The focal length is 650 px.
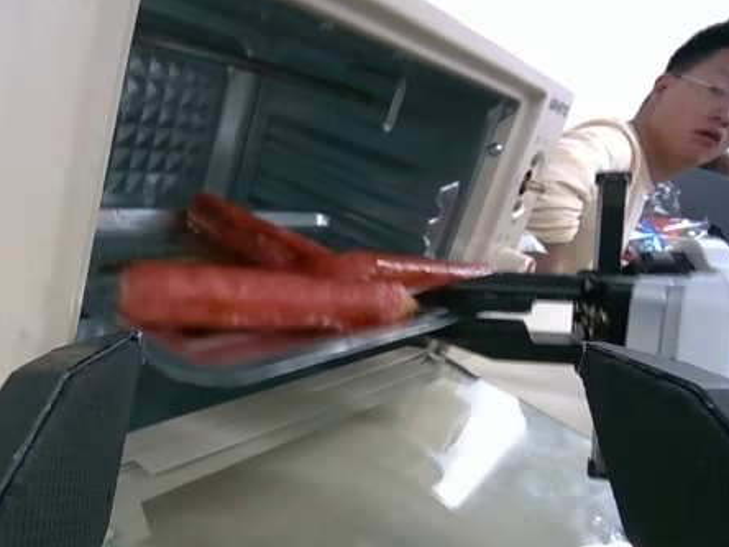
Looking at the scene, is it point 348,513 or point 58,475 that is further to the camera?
point 348,513

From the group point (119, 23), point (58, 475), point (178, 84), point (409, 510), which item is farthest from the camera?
point (178, 84)

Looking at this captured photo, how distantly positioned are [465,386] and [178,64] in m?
0.280

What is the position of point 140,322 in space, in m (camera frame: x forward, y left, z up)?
(0.198, 0.070, -0.015)

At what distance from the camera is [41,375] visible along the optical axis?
0.238ft

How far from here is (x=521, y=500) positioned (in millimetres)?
326

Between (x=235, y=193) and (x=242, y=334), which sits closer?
(x=242, y=334)

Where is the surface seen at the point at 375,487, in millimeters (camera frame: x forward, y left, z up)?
(294, -5, -98)

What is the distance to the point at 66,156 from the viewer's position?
0.153 m

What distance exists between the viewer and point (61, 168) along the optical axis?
15.4cm

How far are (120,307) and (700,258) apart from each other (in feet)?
0.642

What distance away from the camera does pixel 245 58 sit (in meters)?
0.398

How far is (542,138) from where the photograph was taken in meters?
0.395

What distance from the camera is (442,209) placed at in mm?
409

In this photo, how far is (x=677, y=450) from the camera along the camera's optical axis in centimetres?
7.8

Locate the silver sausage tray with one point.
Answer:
(279,352)

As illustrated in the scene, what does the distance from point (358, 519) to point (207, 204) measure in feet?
0.610

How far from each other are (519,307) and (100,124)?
19.2cm
